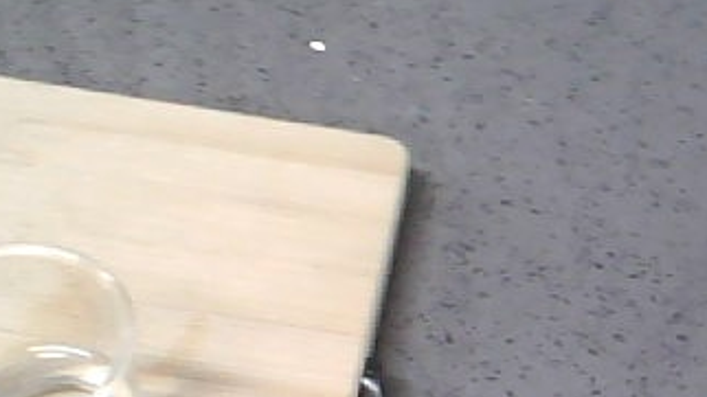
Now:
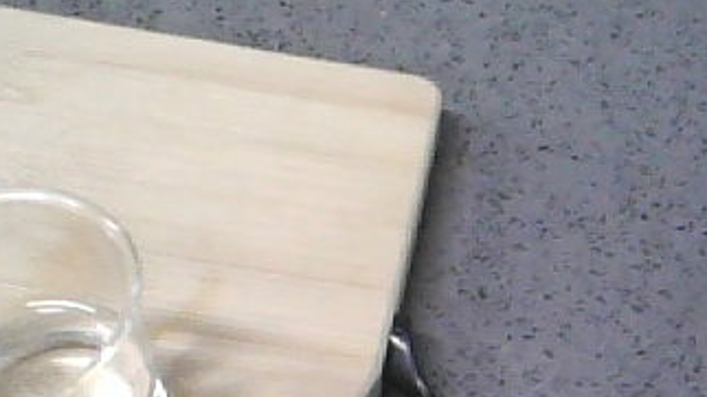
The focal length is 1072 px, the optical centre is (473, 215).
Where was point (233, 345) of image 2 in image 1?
[216, 388]
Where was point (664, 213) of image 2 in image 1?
[618, 263]
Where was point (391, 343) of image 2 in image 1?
[363, 385]
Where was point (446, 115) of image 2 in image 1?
[415, 172]
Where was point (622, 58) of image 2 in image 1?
[578, 118]
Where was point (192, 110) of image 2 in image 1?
[177, 171]
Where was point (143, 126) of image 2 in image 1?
[131, 186]
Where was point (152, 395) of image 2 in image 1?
out of view
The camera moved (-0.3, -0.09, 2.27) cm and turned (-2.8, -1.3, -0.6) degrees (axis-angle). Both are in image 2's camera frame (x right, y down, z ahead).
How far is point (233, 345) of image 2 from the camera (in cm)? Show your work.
Same point in image 1: (216, 388)
Lens distortion: small
Corrected for the turn = (216, 388) rotated by (2.8, 1.3, 0.6) degrees = (242, 331)
Parallax in y = 331 − 345 = -14 px
Pixels from centre = 331 − 215 = 116 px
Depth = (focal length × move down − pixels from centre × move ahead) / parallax = (1072 × (-0.09) − 116 × 2.27) / (-14) = (-96.48 − 263.32) / (-14) = -359.8 / (-14) = 25.7 cm
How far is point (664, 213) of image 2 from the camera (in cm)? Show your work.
Same point in image 1: (618, 263)
Lens distortion: small
Corrected for the turn = (618, 263) rotated by (2.8, 1.3, 0.6) degrees = (642, 212)
Parallax in x = 642 − 664 = -22 px
Pixels from centre = 642 − 473 = 169 px
Depth = (focal length × move right − pixels from centre × move ahead) / parallax = (1072 × (-0.3) − 169 × 2.27) / (-22) = (-321.6 − 383.63) / (-22) = -705.23 / (-22) = 32.1 cm
